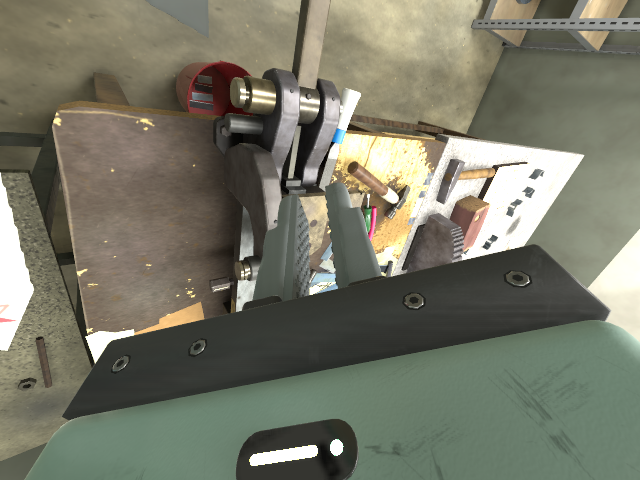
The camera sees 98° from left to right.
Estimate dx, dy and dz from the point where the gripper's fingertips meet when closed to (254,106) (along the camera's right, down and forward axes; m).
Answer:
(-0.059, -0.106, 0.109)

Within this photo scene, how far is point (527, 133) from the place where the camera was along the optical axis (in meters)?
1.842

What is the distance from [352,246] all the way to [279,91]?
221 millimetres

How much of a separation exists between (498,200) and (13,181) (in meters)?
1.106

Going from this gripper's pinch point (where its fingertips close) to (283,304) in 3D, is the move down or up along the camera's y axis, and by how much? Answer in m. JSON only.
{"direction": "down", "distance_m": 0.035}

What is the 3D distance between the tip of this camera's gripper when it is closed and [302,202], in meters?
0.180

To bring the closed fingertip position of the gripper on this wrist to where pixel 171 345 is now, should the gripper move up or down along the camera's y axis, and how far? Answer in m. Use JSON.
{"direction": "down", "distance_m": 0.045}

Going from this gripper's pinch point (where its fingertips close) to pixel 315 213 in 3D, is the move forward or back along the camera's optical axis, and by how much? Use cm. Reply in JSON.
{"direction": "forward", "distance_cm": 19.9}

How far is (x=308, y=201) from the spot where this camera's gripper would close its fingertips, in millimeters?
184

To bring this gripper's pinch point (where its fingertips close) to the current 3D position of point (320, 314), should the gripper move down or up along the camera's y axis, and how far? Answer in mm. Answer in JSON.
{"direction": "down", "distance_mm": 36}

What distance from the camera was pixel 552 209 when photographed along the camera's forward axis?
179.1cm

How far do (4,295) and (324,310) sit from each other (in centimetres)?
54.1

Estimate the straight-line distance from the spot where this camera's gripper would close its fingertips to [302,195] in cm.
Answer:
18.2

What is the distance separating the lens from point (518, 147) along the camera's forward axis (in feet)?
2.711

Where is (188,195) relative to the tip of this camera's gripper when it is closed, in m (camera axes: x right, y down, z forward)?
(-0.169, -0.039, 0.210)

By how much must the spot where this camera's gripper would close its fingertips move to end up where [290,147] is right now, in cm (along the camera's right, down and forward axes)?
(-3.2, -8.7, 16.8)

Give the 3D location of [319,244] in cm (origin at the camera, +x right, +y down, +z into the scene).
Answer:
(-0.1, 0.6, 38.5)

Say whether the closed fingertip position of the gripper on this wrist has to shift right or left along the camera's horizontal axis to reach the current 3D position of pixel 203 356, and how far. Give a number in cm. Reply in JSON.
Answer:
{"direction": "left", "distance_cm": 2.4}

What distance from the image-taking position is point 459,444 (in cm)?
3.8

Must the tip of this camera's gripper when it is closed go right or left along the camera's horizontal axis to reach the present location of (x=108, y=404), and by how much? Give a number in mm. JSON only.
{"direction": "left", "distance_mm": 43}
